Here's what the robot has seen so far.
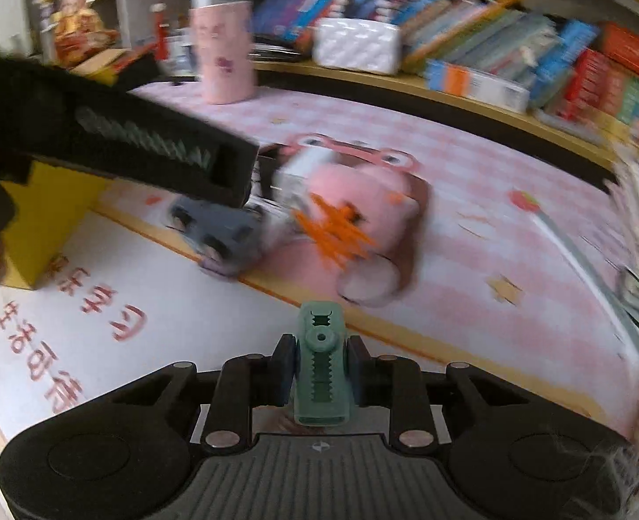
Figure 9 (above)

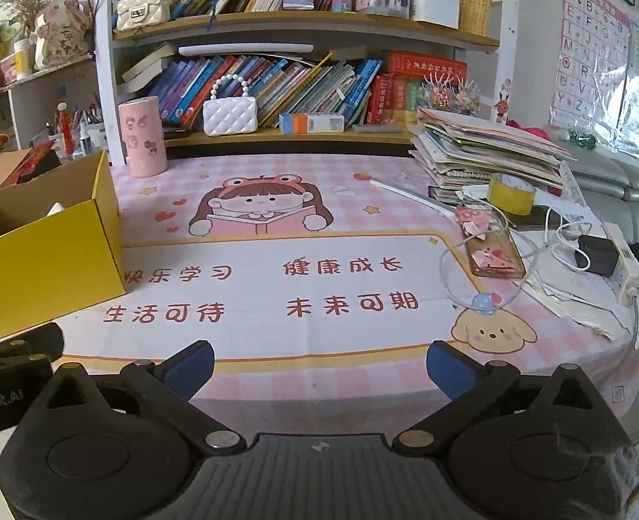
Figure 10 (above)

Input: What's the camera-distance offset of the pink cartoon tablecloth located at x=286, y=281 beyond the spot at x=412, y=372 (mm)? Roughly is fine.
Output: 95 mm
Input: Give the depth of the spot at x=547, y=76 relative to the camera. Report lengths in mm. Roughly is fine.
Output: 891 mm
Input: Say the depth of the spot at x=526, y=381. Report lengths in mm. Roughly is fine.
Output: 74 mm
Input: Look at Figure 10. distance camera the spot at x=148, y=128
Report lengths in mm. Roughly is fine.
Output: 576 mm
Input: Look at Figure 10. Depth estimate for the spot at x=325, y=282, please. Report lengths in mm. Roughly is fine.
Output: 370 mm
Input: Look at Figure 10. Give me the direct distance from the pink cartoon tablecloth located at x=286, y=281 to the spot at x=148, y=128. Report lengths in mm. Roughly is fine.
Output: 480 mm
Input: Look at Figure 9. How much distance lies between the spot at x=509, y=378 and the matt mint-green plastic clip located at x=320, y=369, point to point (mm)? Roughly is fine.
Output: 125 mm
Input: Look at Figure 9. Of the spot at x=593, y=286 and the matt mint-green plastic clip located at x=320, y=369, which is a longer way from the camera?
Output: The spot at x=593, y=286
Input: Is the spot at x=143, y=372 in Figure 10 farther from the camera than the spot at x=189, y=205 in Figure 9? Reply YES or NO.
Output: NO
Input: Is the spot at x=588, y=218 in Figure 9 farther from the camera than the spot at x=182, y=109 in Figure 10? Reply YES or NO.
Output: NO
